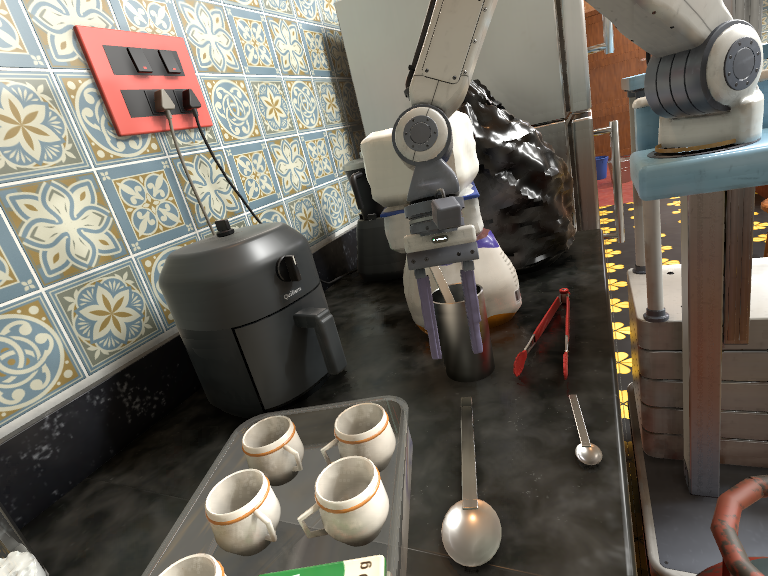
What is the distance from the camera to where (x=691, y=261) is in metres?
0.825

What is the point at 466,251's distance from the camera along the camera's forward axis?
1.617ft

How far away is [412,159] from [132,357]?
0.594m

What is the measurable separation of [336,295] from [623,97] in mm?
7073

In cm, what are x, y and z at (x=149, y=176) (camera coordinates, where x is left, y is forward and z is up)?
(42.9, 79.8, 20.4)

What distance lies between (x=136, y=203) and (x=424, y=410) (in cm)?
61.1

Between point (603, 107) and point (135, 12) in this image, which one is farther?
point (603, 107)

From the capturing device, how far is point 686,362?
36.43 inches

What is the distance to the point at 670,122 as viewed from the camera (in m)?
0.656

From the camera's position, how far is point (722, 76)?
54.7 centimetres

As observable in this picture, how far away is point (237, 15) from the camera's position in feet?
3.375

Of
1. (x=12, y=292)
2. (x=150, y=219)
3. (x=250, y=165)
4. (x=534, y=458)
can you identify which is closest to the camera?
(x=534, y=458)

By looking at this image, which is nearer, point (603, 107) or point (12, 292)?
point (12, 292)

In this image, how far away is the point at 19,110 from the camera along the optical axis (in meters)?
0.623

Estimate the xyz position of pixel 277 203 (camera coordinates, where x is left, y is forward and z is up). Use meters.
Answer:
(0.271, 1.112, 0.215)

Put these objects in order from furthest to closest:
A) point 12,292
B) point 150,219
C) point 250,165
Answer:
point 250,165, point 150,219, point 12,292

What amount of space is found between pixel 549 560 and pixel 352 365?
0.468 m

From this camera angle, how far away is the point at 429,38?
470 millimetres

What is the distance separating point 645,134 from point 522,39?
573mm

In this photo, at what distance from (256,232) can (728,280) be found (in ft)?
2.809

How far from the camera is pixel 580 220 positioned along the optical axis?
4.145ft

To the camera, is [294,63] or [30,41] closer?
[30,41]

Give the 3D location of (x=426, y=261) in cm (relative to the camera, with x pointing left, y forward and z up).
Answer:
(-4.8, 49.8, 3.0)
